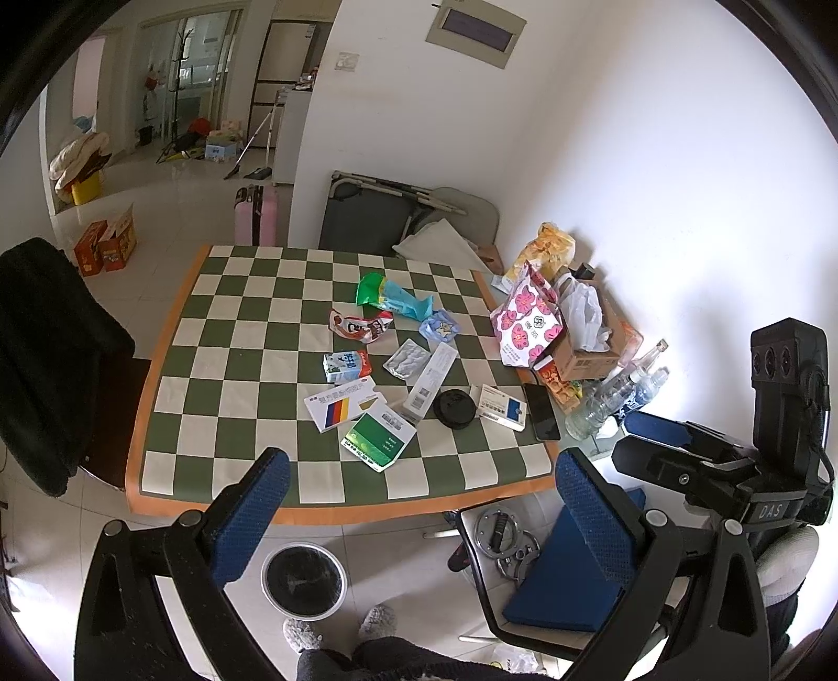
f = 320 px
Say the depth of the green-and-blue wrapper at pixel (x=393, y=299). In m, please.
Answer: ~0.769 m.
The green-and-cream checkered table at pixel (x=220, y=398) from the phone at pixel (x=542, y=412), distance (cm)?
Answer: ~71.3 cm.
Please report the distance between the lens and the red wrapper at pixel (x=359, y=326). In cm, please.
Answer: ~71.8 cm.
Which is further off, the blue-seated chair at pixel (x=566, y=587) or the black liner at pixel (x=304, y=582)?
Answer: The black liner.
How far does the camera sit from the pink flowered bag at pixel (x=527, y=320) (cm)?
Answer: ~73.4 cm.
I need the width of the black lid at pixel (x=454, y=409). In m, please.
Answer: ~0.092 m.
